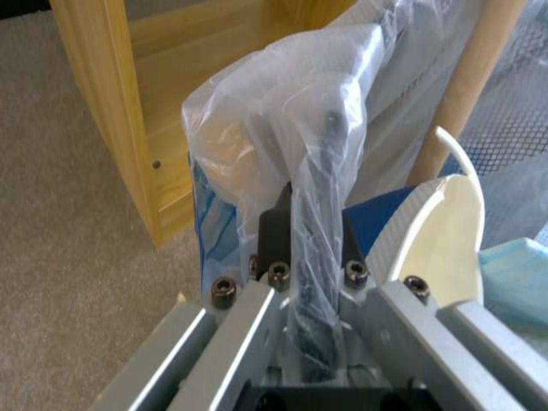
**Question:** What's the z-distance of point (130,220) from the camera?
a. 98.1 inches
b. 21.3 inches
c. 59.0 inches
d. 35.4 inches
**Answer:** b

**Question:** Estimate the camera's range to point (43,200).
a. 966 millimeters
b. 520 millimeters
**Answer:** b

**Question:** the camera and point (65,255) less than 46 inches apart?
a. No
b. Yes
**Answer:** b

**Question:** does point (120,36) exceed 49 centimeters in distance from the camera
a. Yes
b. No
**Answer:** b

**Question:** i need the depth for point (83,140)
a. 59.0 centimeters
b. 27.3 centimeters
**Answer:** a

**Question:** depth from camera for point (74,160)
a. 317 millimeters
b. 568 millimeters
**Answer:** b

